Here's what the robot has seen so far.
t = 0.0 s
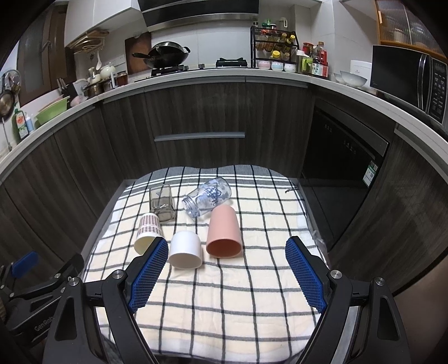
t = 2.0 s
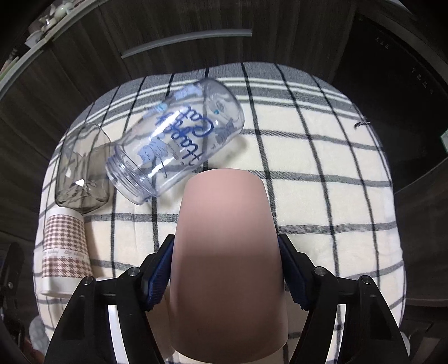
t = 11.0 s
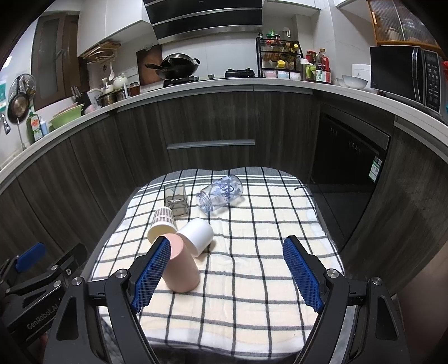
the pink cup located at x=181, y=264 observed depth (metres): 0.254
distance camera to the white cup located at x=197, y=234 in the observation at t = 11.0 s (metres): 0.340
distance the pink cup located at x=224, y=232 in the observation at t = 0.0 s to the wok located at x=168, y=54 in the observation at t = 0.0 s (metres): 1.161
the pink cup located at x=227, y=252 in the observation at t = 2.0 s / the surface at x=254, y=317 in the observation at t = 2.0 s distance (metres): 0.035
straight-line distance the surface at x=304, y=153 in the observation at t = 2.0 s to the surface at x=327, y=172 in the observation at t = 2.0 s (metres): 0.033
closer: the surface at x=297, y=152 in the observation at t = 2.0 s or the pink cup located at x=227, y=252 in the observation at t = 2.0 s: pink cup located at x=227, y=252 in the observation at t = 2.0 s
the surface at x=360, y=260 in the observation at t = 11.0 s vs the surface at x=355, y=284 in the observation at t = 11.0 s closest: surface at x=355, y=284 in the observation at t = 11.0 s
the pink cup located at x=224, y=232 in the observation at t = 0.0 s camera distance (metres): 0.333
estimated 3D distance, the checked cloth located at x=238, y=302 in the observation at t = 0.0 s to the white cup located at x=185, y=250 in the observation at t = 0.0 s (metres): 0.146
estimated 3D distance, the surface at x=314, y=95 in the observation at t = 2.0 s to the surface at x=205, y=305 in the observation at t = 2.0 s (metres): 0.287
